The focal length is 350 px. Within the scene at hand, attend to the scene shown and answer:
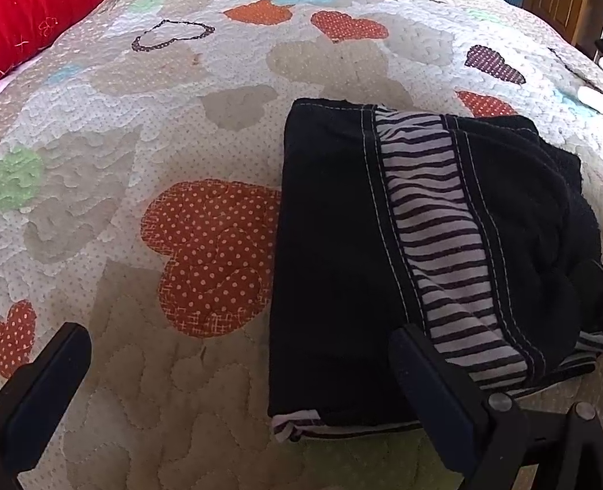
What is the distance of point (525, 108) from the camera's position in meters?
0.268

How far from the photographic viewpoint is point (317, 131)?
0.560ft

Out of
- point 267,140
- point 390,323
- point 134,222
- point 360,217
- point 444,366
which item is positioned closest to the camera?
point 444,366

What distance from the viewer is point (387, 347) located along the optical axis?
4.78 inches

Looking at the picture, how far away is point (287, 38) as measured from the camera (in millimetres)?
322

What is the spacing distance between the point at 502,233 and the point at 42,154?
307 millimetres

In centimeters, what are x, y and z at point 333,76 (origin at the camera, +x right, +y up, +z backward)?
(3.1, 14.1, -27.5)

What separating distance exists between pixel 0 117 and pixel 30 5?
21.9cm

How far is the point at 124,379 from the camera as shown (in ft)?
0.434

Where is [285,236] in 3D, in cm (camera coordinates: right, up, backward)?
(-0.7, 0.4, -15.6)

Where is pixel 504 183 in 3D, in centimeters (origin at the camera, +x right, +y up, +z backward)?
(8.8, 2.4, -13.2)

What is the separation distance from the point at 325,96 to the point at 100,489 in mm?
283

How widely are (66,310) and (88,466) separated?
8.0 cm

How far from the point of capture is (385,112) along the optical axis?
0.172m

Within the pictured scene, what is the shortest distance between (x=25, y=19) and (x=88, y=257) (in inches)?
17.19

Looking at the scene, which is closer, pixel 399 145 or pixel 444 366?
pixel 444 366

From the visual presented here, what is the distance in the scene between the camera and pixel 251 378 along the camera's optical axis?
0.139 m

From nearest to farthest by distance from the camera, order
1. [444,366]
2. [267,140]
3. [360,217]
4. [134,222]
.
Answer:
[444,366]
[360,217]
[134,222]
[267,140]

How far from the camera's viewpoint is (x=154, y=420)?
0.125 meters

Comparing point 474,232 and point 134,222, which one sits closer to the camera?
point 474,232

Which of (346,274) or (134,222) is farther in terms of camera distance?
(134,222)

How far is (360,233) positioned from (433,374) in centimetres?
6.8

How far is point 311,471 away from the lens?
119mm
